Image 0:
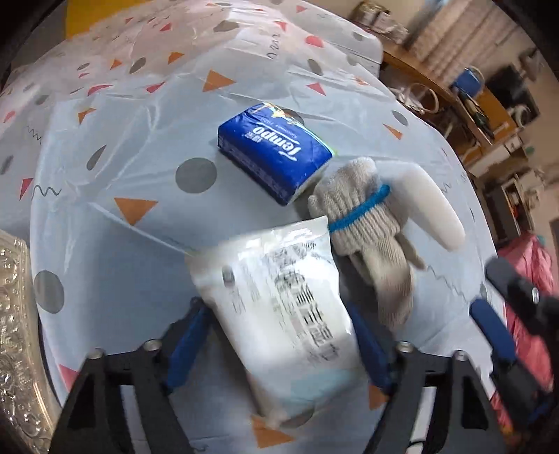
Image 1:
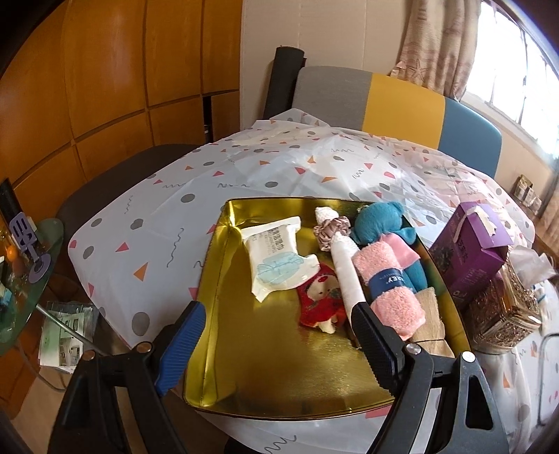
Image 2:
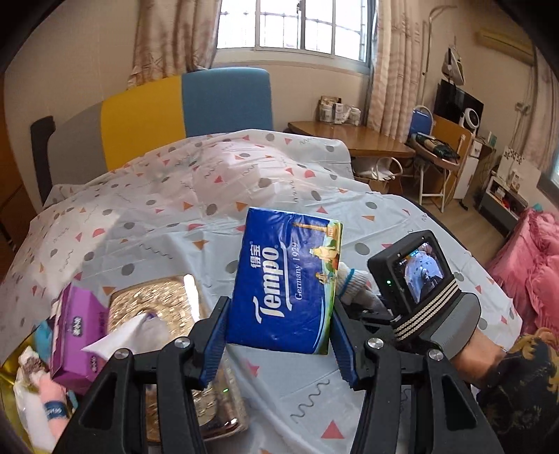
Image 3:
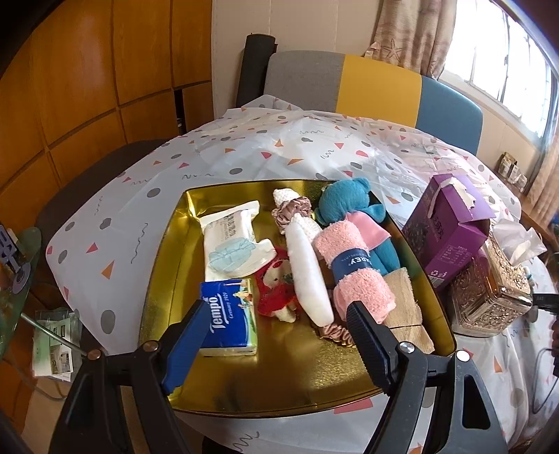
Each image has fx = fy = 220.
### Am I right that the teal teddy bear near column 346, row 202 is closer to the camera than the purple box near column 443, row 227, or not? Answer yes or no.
No.

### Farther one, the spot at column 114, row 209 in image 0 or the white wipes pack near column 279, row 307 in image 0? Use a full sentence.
Between the spot at column 114, row 209 in image 0 and the white wipes pack near column 279, row 307 in image 0, the greater distance from the camera belongs to the spot at column 114, row 209 in image 0.

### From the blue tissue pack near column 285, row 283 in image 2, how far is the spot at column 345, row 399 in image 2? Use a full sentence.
The real-world distance between the blue tissue pack near column 285, row 283 in image 2 and the spot at column 345, row 399 in image 2 is approximately 8.4 in.

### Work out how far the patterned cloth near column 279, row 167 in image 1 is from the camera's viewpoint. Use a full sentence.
In camera coordinates, the patterned cloth near column 279, row 167 in image 1 has a depth of 19.4 in.

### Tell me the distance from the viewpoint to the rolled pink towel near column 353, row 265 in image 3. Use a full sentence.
The rolled pink towel near column 353, row 265 in image 3 is at a depth of 7.8 in.

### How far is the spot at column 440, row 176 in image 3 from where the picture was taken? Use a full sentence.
The spot at column 440, row 176 in image 3 appears at a camera distance of 8.3 in.

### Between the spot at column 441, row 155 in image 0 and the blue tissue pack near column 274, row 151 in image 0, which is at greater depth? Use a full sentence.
Ranking the spot at column 441, row 155 in image 0 and the blue tissue pack near column 274, row 151 in image 0 by depth, the farther comes out as the spot at column 441, row 155 in image 0.

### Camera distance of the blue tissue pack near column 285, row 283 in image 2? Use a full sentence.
The distance between the lens and the blue tissue pack near column 285, row 283 in image 2 is 4.0 in.

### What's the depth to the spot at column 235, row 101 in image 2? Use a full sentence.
From where the picture was taken, the spot at column 235, row 101 in image 2 is about 28.8 in away.

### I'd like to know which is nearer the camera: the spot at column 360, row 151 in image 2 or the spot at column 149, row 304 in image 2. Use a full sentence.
Of the two, the spot at column 360, row 151 in image 2 and the spot at column 149, row 304 in image 2, the one nearest the camera is the spot at column 149, row 304 in image 2.

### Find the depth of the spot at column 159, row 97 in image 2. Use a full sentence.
The picture puts the spot at column 159, row 97 in image 2 at a depth of 24.4 in.

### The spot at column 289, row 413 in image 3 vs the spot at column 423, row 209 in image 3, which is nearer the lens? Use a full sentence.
Checking the spot at column 289, row 413 in image 3 against the spot at column 423, row 209 in image 3, the one with less depth is the spot at column 289, row 413 in image 3.

